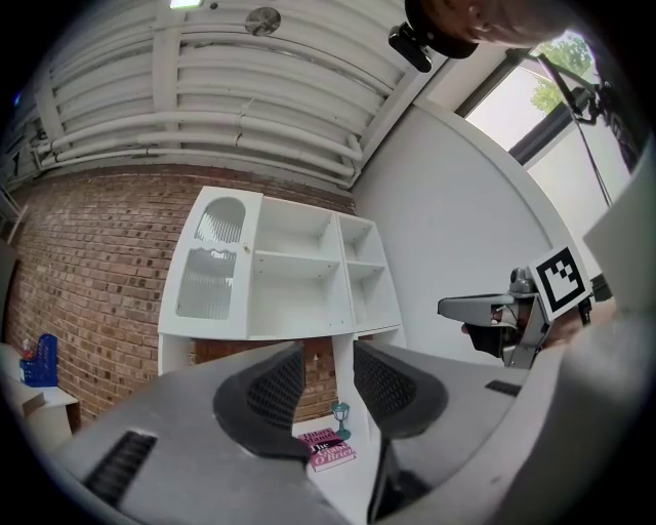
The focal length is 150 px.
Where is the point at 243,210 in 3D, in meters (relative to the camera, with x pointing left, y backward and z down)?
(0.386, -0.627, -0.230)

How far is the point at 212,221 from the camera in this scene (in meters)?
0.547

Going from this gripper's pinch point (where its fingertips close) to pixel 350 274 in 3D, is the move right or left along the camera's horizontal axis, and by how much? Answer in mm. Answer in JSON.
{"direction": "right", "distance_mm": 115}

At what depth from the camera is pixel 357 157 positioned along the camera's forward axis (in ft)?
3.788

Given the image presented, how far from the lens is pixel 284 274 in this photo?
2.591ft

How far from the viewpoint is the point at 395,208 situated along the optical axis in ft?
3.563

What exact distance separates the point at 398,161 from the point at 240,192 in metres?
1.177

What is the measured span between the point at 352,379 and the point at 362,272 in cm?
56.3

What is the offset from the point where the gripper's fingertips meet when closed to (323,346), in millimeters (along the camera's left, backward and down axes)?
(41, -723, 439)

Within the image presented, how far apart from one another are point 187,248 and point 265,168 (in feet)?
3.633

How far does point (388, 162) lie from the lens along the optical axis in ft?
3.809

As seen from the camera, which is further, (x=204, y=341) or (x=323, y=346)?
(x=323, y=346)

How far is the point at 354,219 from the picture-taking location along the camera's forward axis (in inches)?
37.03

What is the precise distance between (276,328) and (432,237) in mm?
988

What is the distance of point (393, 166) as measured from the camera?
3.661ft

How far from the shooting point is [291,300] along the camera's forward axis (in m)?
0.795

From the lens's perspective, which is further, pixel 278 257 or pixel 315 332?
pixel 278 257

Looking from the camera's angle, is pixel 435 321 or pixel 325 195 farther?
pixel 325 195

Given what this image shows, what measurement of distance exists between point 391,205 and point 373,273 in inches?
23.04

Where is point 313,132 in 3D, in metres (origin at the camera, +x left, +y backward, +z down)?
(0.155, -1.253, -1.266)

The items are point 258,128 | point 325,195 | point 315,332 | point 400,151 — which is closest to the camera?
point 315,332

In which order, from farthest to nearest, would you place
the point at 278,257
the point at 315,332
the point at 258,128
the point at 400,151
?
the point at 400,151, the point at 258,128, the point at 278,257, the point at 315,332

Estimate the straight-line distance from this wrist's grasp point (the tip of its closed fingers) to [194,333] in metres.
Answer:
0.525

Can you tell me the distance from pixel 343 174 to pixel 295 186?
0.459 metres

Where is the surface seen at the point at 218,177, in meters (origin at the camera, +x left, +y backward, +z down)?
(0.906, -1.022, -0.691)

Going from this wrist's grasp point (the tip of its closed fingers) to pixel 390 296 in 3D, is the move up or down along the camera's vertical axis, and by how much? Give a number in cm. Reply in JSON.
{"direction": "down", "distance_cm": 14.2}

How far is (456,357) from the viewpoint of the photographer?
569mm
